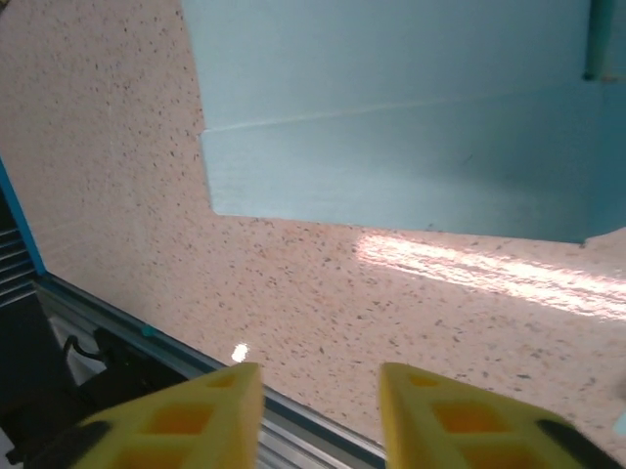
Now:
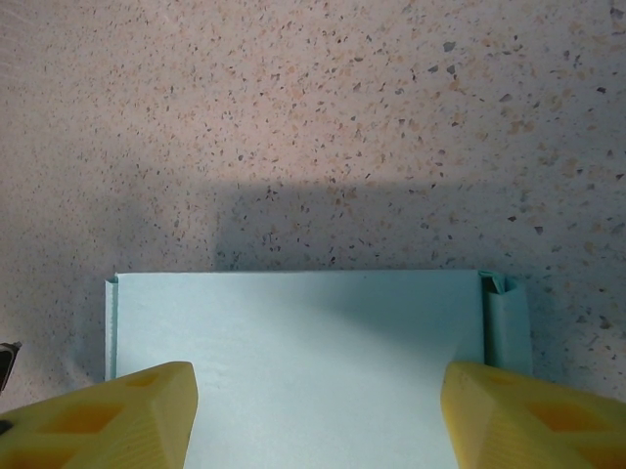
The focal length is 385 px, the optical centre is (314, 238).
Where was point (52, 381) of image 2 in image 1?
[128, 155]
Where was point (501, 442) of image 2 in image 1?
on the gripper
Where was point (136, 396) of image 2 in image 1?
on the gripper
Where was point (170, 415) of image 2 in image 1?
on the gripper
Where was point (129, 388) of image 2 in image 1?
on the gripper
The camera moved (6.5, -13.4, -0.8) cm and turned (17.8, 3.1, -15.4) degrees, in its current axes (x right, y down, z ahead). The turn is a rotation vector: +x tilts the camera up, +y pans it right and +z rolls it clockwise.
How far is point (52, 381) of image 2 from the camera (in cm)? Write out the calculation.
Same point in image 1: (128, 155)
Lens distortion: small
With the camera's turn undone = (128, 155) rotated by (-17.8, -3.1, 15.4) degrees = (122, 225)
Parallax in y = 225 - 381 = -156 px
Pixels from centre = 225 - 238 = -13 px
Depth = (focal length · move down - pixels from centre · move ahead) / parallax = (385 · (-13.4) - (-13) · (-0.8)) / (-156) = (-5159 - 10.4) / (-156) = -5169.4 / (-156) = 33.1 cm
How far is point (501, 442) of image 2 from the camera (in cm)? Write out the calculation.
Same point in image 1: it moves with the camera, so can't triangulate
Depth by eye ≈ 6.6 cm
